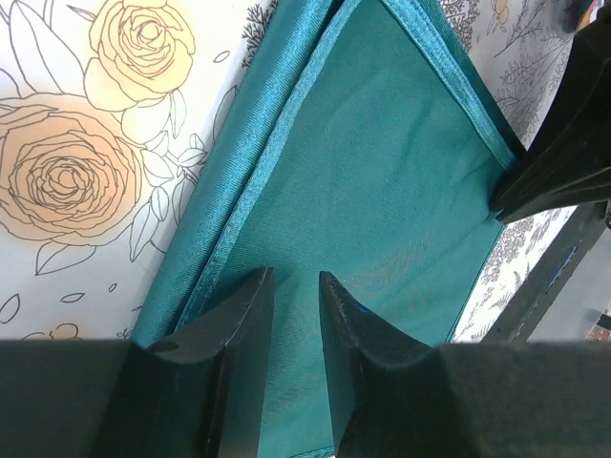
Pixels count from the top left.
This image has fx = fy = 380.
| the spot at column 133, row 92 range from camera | 10 cm |
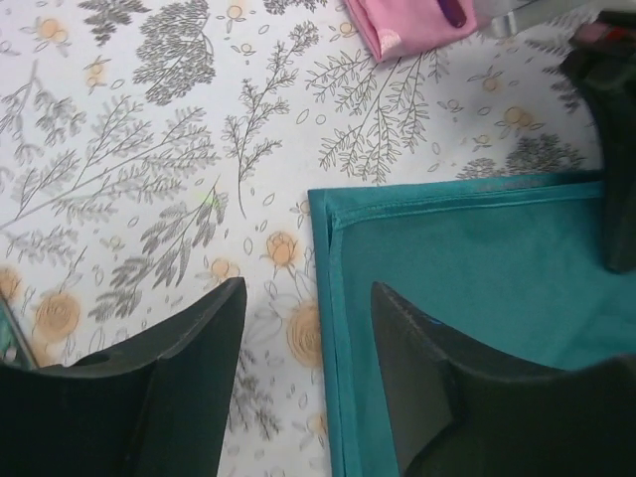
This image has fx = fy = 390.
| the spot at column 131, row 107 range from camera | 24 cm |
